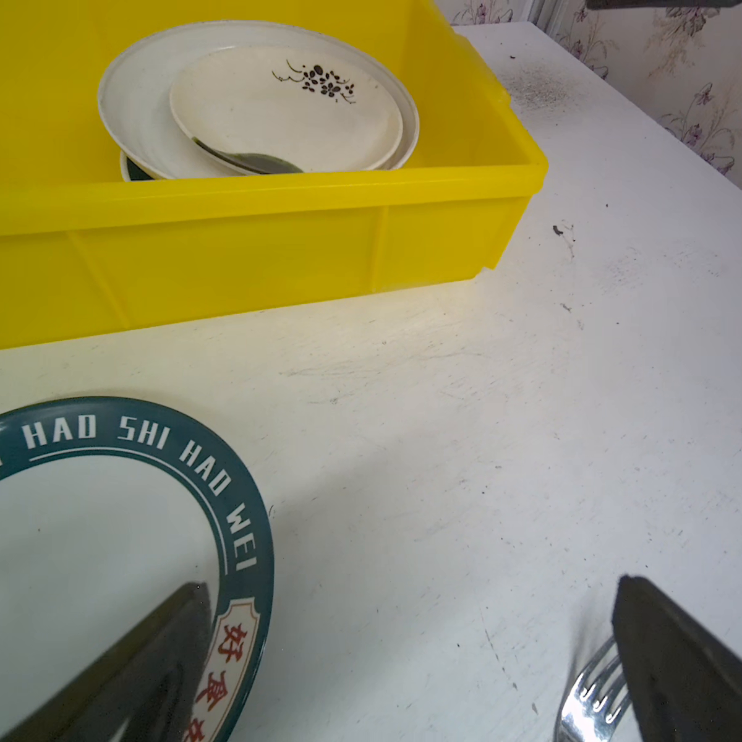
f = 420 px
<question>How far apart sideways are the gripper tips and the teal-rimmed plate at pixel (23, 546), and in what direction? In cm, please. No need to be exact. Use signs: + is right.</question>
<answer>-18</answer>
<question>Looking down the gripper's axis, how far ahead of the tips is the teal-rimmed plate at pixel (23, 546)? In cm, please. No need to be exact.</question>
<answer>8</answer>
